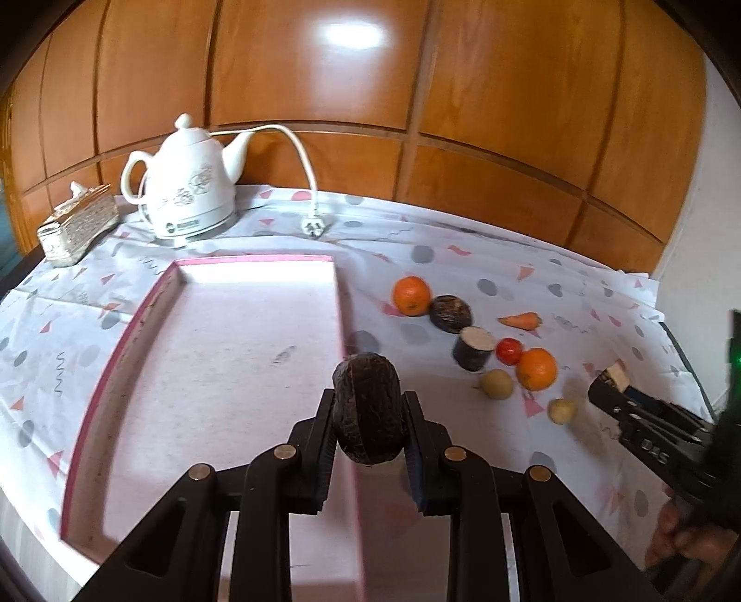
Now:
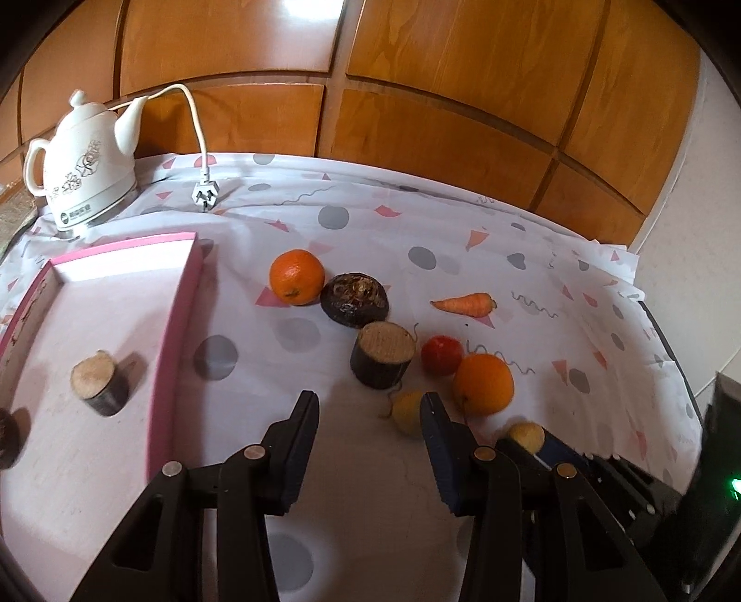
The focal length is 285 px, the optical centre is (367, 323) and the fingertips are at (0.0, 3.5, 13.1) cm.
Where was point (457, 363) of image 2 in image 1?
[519, 356]
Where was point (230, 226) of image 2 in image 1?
[348, 254]
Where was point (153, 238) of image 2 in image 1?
[289, 256]
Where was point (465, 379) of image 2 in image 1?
[527, 365]
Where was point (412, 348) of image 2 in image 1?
[494, 343]
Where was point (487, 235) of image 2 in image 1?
[533, 270]
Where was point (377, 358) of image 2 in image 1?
[475, 347]
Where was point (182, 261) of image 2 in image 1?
[328, 278]
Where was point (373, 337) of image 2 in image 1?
[470, 335]
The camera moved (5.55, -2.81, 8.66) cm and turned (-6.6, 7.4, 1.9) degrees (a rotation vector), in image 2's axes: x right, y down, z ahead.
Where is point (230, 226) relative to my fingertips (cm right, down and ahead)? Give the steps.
Same point in image 1: (348, 254)
Lens distortion: too large to triangulate
Depth by eye: about 22.7 cm
Right of the camera: about -12.5 cm
Down from the camera: about -8.8 cm
Offset = (right, down, depth) - fingertips = (-12.5, -8.8, 22.7) - (0.0, 3.5, 13.1) = (-12.5, -12.3, 9.6) cm
Between the fingers? no
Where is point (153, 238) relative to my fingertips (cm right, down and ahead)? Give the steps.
Same point in image 1: (289, 256)
Lens distortion: too large to triangulate
Depth by eye: about 17.4 cm
Right of the camera: about -17.2 cm
Down from the camera: about -6.8 cm
Offset = (right, down, depth) - fingertips = (-17.2, -6.8, 17.4) - (0.0, 3.5, 13.1) = (-17.2, -10.3, 4.3) cm
Between the fingers? no
